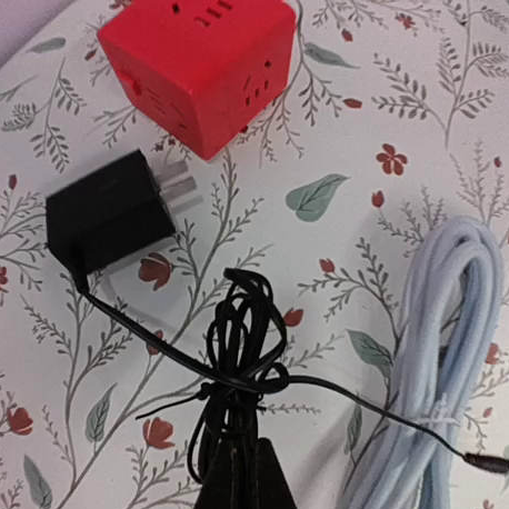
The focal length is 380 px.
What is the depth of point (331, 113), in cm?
18.0
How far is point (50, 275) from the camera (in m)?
0.168
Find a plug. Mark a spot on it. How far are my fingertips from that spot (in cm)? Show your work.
Where the fingertips would meet: at (244, 457), depth: about 9.3 cm
Plug: at (111, 213), depth: about 13.9 cm
Ahead = object depth - fingertip depth = 13.9 - 9.3 = 4.6 cm
Right of the fingertips: about -5.1 cm
Down from the fingertips: about -7.1 cm
Distance = sqrt(ahead^2 + right^2 + down^2) = sqrt(4.6^2 + (-5.1)^2 + (-7.1)^2) = 9.9 cm
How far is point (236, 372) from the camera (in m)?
0.112
